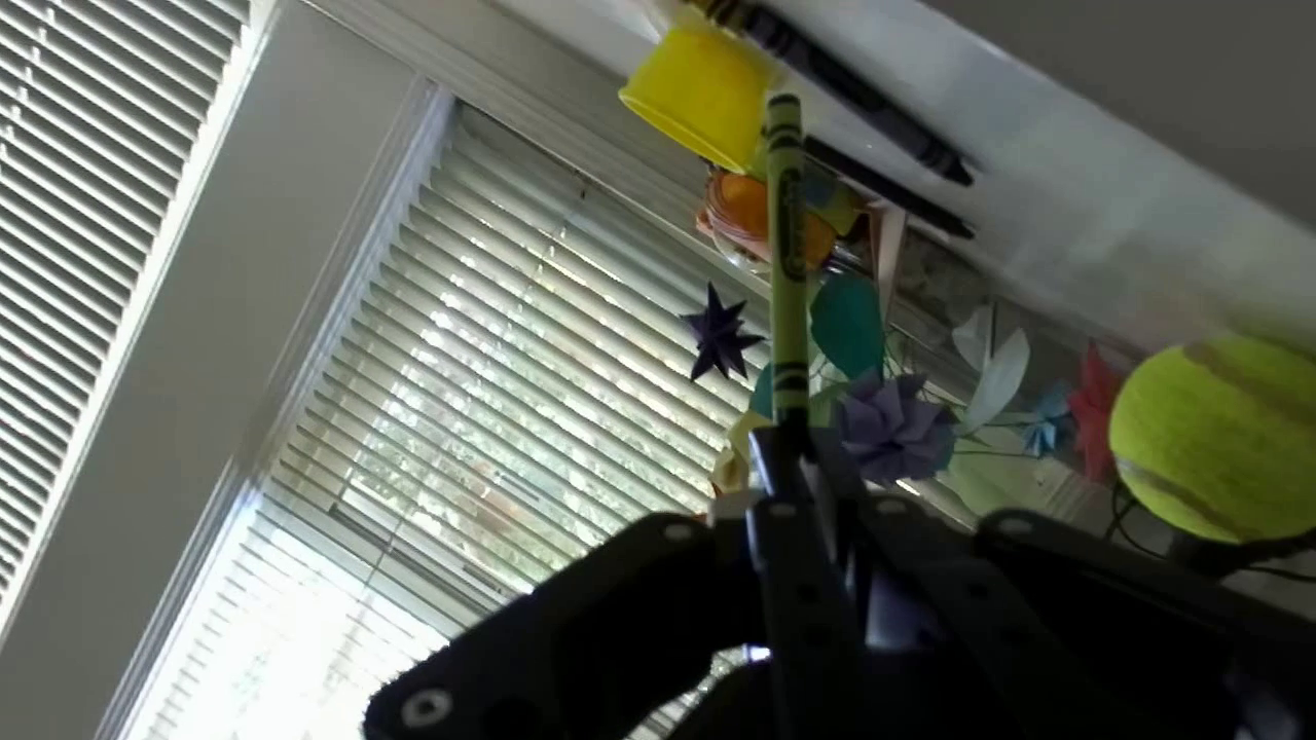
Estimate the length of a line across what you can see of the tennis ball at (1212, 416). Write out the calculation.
Real size ≈ 6.2 cm
Edges: (1212, 338), (1212, 540)
Size in pixels = 540 - 338 = 202 px
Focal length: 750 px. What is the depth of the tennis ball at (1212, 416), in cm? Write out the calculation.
Depth = focal length × real size / size in pixels = 750 × 6.2 / 202 = 23.0 cm
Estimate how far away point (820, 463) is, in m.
0.147
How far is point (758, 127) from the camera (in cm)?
29.0
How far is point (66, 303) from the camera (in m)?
0.690
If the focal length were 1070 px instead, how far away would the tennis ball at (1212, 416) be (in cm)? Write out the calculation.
Depth = focal length × real size / size in pixels = 1070 × 6.2 / 202 = 32.8 cm
